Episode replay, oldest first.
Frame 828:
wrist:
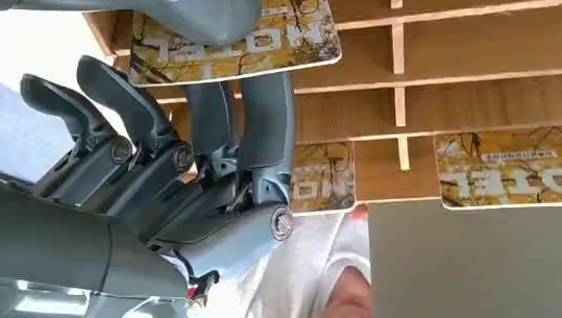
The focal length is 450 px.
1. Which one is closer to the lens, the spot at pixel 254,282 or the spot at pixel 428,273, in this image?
the spot at pixel 428,273
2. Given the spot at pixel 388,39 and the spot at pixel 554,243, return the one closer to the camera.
the spot at pixel 388,39
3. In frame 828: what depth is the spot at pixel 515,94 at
17.9 centimetres
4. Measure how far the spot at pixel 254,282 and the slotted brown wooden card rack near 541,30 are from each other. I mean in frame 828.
60.5 centimetres
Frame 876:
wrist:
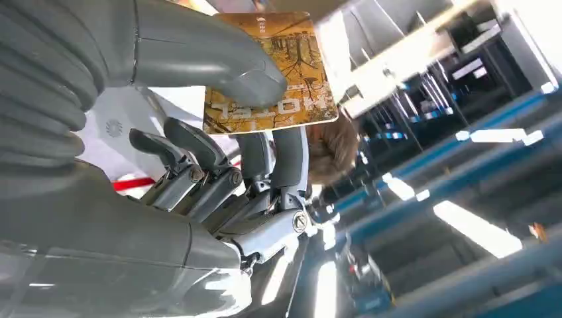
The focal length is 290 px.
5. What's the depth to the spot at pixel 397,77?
273.0 centimetres
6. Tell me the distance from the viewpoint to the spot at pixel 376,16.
238.1 centimetres
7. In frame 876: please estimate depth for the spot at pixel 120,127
140.4 centimetres
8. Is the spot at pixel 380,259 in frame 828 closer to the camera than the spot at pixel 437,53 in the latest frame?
yep
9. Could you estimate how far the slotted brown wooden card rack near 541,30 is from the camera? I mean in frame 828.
15.9 centimetres
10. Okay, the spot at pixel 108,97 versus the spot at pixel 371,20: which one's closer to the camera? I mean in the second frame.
the spot at pixel 108,97
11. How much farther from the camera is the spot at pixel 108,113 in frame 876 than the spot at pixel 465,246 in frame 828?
107.7 centimetres
